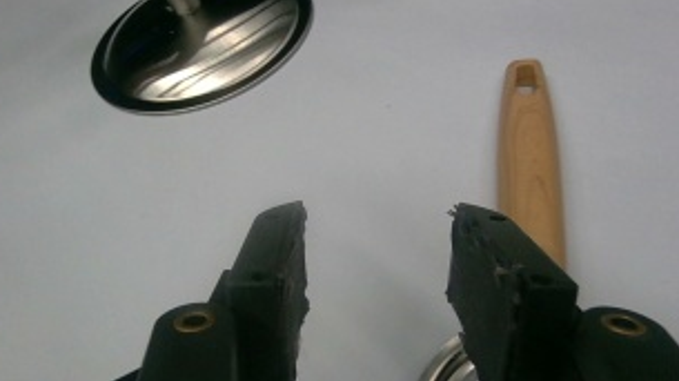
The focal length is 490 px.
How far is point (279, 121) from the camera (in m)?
0.252
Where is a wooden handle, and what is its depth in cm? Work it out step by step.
Position in the image: (530, 170)
Edge pixels: (499, 166), (557, 162)
Size in the image = sqrt((557 - 499)**2 + (166 - 162)**2) = 58 px
Physical size ~ 2.1 cm
Distance from the camera = focal length * physical size / size in the image = 490 * 2.1 / 58 = 17.7 cm
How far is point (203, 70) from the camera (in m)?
0.282
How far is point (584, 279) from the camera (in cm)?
17.5
